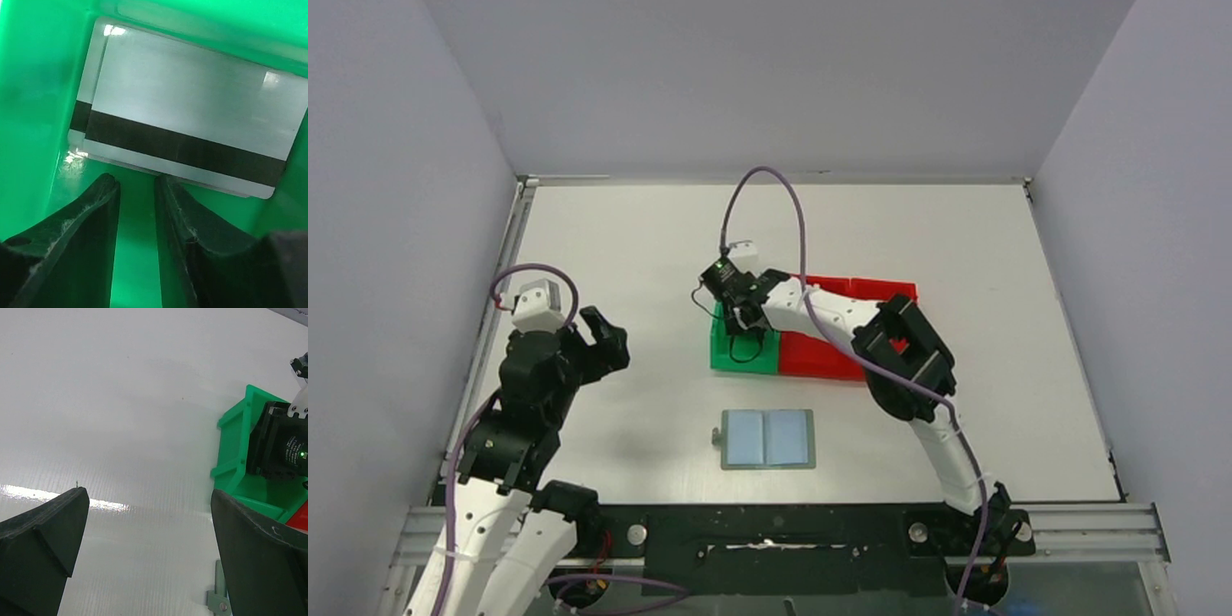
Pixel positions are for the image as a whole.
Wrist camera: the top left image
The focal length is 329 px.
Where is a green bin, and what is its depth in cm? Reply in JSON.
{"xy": [1, 67], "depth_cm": 7.2}
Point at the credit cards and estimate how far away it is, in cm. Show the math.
Location: (200, 122)
Endpoints: (80, 81), (292, 147)
Apparent size = √((292 - 80)² + (147 - 81)²) = 222 px
True size ≈ 9.4 cm
Depth = focal length · true size / apparent size = 329 · 9.4 / 222 = 13.9 cm
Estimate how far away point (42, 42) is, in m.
0.091
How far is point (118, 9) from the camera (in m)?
0.102
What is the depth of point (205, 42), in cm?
12.2
